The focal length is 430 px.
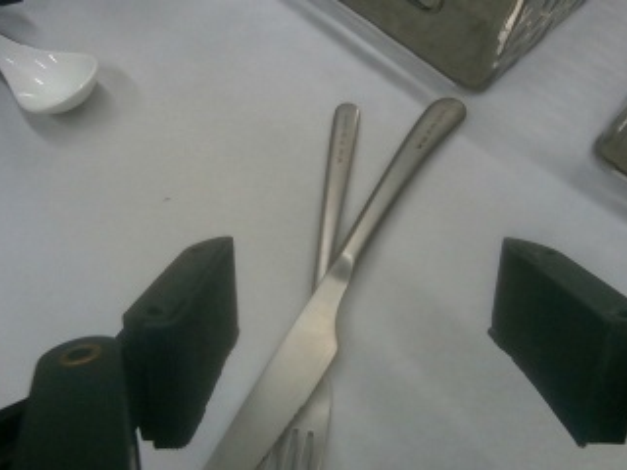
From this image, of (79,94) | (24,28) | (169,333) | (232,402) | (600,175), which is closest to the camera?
(169,333)

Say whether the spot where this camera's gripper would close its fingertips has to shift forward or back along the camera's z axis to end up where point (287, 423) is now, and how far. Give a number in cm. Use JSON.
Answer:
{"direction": "forward", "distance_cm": 4.5}

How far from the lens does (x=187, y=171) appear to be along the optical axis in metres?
0.21

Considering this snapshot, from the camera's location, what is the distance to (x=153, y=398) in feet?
0.23

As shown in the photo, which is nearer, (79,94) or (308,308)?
(308,308)

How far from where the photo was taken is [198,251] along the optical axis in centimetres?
9.3

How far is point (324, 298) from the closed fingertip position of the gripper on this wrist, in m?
0.07

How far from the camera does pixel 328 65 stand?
0.24m

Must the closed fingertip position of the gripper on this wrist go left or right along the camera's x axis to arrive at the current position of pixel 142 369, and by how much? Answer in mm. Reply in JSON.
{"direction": "left", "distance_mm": 39}

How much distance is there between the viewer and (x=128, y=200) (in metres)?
0.21

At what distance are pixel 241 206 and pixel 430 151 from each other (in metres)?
0.10

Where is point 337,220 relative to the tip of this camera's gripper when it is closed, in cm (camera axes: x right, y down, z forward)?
(-0.1, -1.3, 8.4)

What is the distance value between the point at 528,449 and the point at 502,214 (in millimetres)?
99

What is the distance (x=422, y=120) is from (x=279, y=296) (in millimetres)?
113

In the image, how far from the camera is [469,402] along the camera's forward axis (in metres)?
0.17

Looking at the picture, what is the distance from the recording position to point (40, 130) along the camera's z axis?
0.755ft

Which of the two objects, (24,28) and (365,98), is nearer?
(365,98)

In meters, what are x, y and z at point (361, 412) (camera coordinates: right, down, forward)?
(0.019, 0.070, 0.166)

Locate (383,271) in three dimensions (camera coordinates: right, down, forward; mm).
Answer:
(31, 16, 188)

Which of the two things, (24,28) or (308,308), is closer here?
(308,308)

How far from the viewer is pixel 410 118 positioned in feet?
0.72

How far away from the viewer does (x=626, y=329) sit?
0.211 ft

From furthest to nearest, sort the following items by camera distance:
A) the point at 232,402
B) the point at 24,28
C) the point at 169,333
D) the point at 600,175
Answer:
1. the point at 24,28
2. the point at 600,175
3. the point at 232,402
4. the point at 169,333

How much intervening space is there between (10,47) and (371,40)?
0.20m

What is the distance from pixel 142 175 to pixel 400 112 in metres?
0.14

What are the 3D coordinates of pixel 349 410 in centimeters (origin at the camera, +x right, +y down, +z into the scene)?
(1.4, 6.9, 16.7)

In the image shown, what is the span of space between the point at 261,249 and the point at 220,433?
0.255ft
